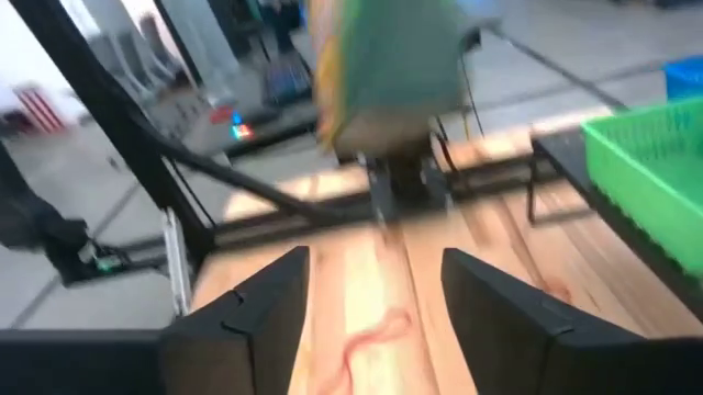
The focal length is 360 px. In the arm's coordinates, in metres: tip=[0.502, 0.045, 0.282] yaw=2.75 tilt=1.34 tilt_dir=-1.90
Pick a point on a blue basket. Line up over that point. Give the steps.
Blue basket: pixel (684, 71)
Going straight down, the gripper lands: below the image
Error right in the image ≈ 0.304 m
Error up in the image ≈ 0.275 m
Image right, in the arm's axes = (cos(yaw), sin(yaw)) = (cos(2.75), sin(2.75)) = (-0.924, 0.382)
Image up, in the arm's axes = (-sin(yaw), cos(yaw)) = (-0.382, -0.924)
Move = error right × image right + error up × image up = 0.304 × (-0.924, 0.382) + 0.275 × (-0.382, -0.924) = (-0.386, -0.138) m
Target = tip + move = (0.502, 0.045) + (-0.386, -0.138) = (0.116, -0.093) m
Distance to move = √((-0.386)² + (-0.138)²) = 0.410 m
Lined up already (within 0.02 m)? 0.410 ≥ 0.02, so no
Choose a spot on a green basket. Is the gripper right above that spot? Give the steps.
Green basket: pixel (643, 142)
Going straight down, the gripper lands: below the image
Error right in the image ≈ 0.234 m
Error up in the image ≈ 0.214 m
Image right, in the arm's axes = (cos(yaw), sin(yaw)) = (cos(2.75), sin(2.75)) = (-0.924, 0.382)
Image up, in the arm's axes = (-sin(yaw), cos(yaw)) = (-0.382, -0.924)
Move = error right × image right + error up × image up = 0.234 × (-0.924, 0.382) + 0.214 × (-0.382, -0.924) = (-0.298, -0.108) m
Target = tip + move = (0.502, 0.045) + (-0.298, -0.108) = (0.204, -0.063) m
Distance to move = √((-0.298)² + (-0.108)²) = 0.317 m
Lined up (within 0.02 m)? 0.317 ≥ 0.02, so no
